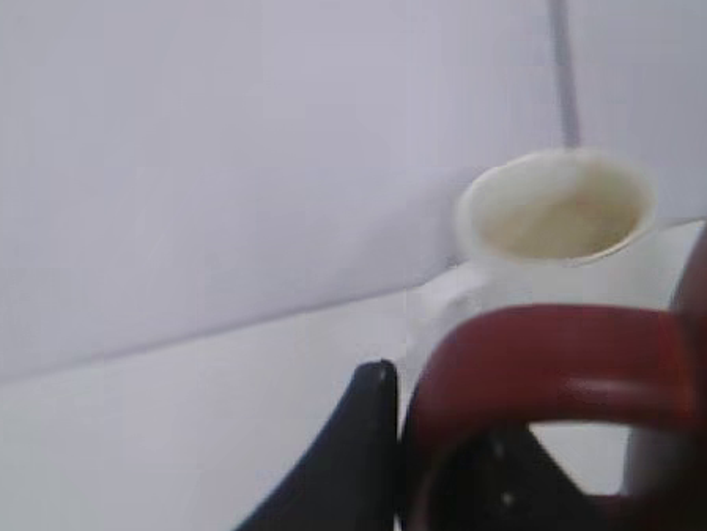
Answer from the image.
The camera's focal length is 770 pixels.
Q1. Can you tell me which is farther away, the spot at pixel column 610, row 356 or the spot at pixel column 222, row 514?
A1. The spot at pixel column 222, row 514.

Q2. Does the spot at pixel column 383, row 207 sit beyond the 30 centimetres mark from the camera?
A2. Yes.

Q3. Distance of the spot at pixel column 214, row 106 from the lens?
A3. 35.5 centimetres.

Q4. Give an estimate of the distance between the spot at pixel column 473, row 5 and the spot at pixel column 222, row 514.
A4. 24.5 centimetres.

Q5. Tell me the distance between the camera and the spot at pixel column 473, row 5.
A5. 33.7 centimetres.

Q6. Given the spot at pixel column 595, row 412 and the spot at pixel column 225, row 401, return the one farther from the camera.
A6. The spot at pixel column 225, row 401.

